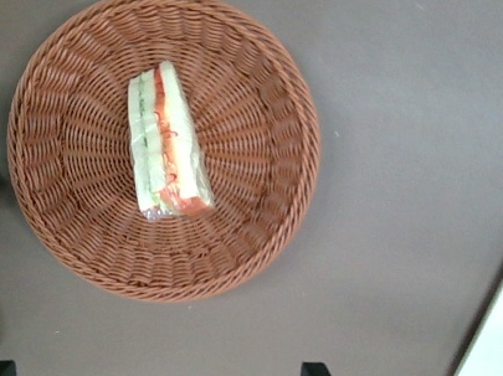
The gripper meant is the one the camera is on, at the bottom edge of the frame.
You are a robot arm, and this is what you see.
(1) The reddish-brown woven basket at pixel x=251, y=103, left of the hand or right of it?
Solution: right
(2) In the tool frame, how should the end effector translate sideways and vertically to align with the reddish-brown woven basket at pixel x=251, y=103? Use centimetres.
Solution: right: 6.7 centimetres; up: 10.9 centimetres
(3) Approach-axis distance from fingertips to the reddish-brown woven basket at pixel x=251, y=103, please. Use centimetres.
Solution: around 33.5 centimetres
